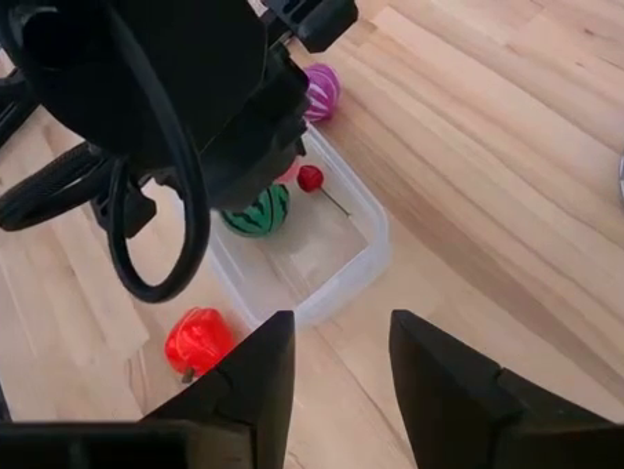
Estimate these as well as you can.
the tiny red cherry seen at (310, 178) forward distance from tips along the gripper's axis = 30.1 cm
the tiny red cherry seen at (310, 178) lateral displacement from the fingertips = Left by 0.9 cm
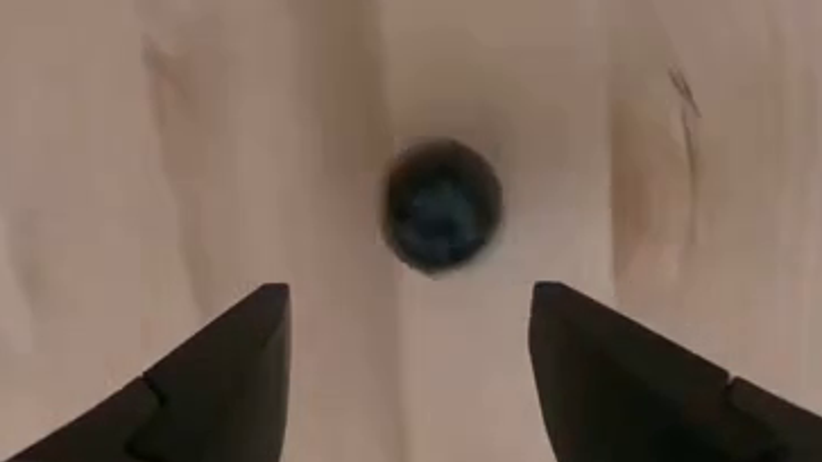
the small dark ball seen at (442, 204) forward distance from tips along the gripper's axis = 2.6 cm
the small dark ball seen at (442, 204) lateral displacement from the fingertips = Right by 0.5 cm
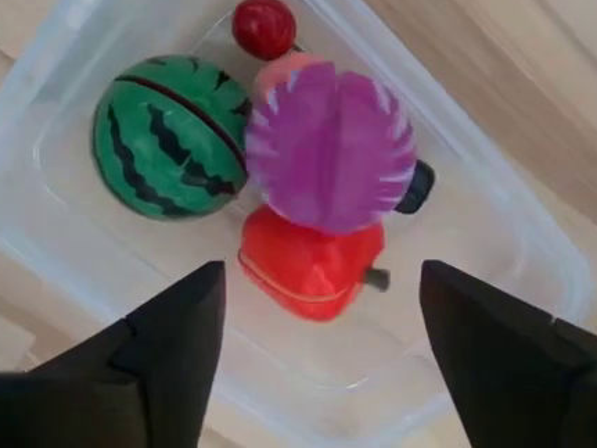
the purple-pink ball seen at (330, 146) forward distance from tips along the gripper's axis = 3.7 cm
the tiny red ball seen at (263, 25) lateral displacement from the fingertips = Left by 2.0 cm
